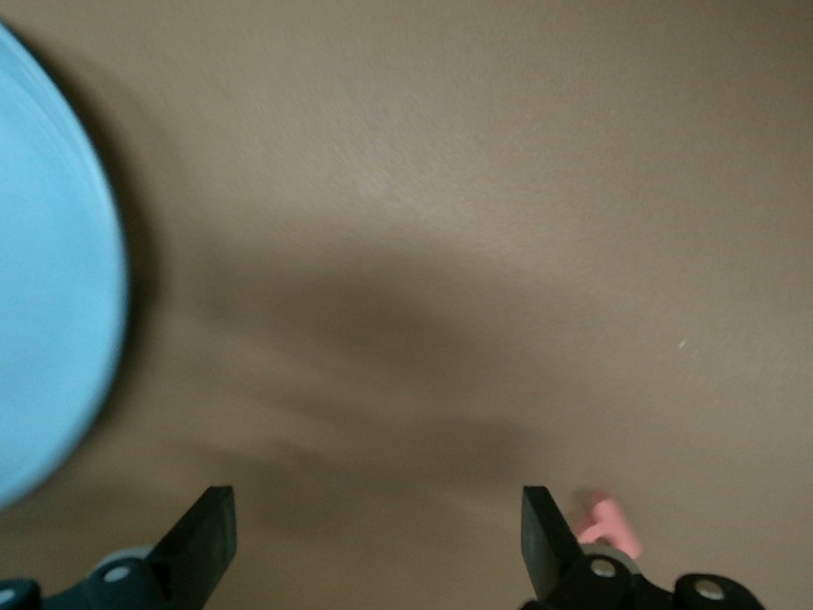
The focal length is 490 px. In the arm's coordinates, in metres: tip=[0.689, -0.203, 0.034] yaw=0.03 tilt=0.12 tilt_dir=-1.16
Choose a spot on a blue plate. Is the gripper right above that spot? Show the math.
Blue plate: pixel (51, 280)
Where the gripper would land: (381, 441)
Offset right in the picture: about -0.120 m
Offset up in the picture: about 0.072 m
Picture right, in the arm's axes = (cos(yaw), sin(yaw)) = (cos(0.03), sin(0.03)) = (1.000, 0.030)
Picture up, in the arm's axes = (-sin(yaw), cos(yaw)) = (-0.030, 1.000)
Move = offset right * picture right + offset up * picture up = -0.120 * (1.000, 0.030) + 0.072 * (-0.030, 1.000) = (-0.122, 0.068) m
Target = tip + move = (0.689, -0.203) + (-0.122, 0.068) = (0.567, -0.135) m
Length of the move = sqrt((-0.122)^2 + 0.068^2) = 0.140 m
Lined up (within 0.02 m)? 0.140 >= 0.02, so no
